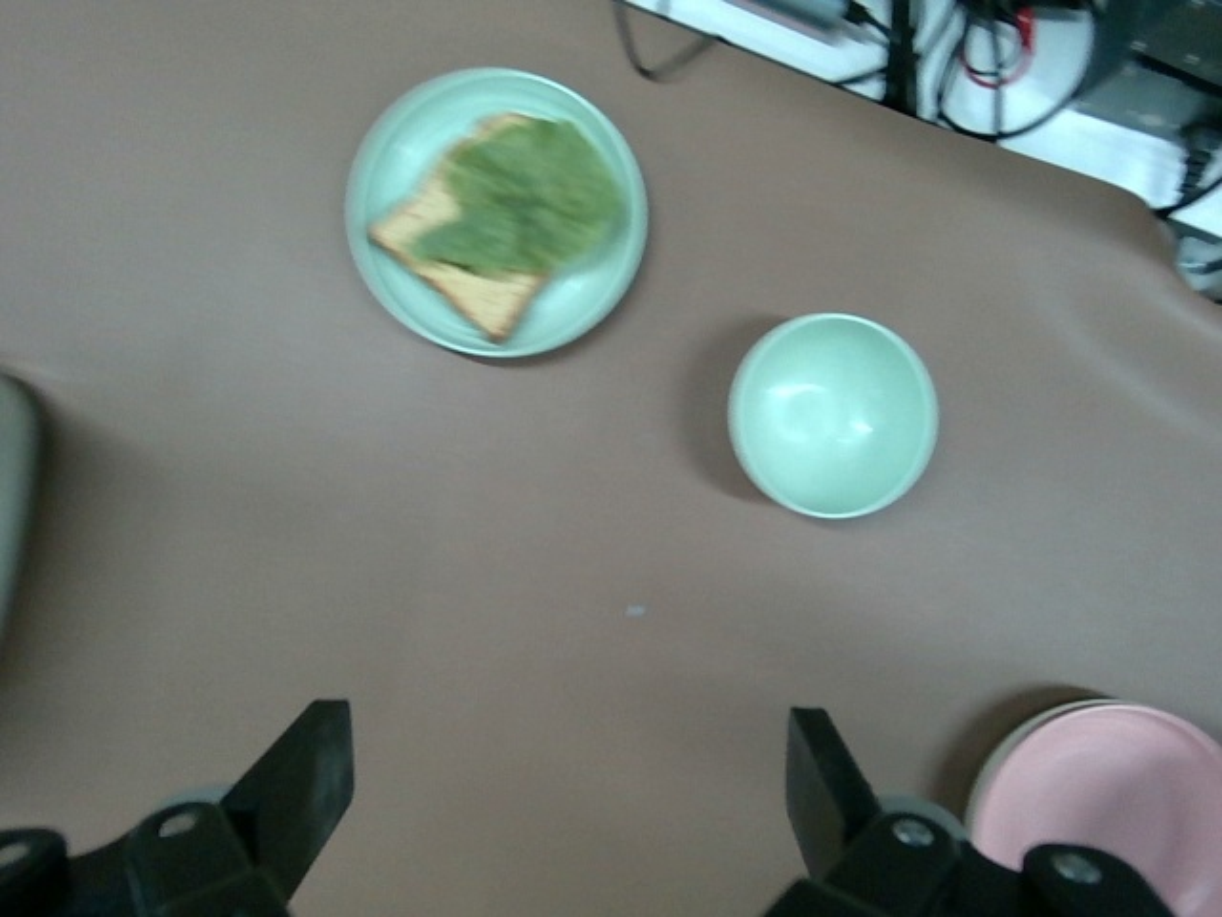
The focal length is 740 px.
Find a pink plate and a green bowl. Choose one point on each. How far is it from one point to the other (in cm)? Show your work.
Pink plate: at (1108, 791), depth: about 53.3 cm
Green bowl: at (835, 413), depth: about 52.7 cm
Offset in the image plane: about 34.0 cm
Depth offset = 53.3 - 52.7 = 0.6 cm
Straight-line distance = sqrt(offset in the image plane^2 + depth offset^2) = sqrt(34.0^2 + 0.6^2) = 34.0 cm
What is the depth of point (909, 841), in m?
0.102
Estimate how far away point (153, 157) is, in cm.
52.3
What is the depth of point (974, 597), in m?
0.545
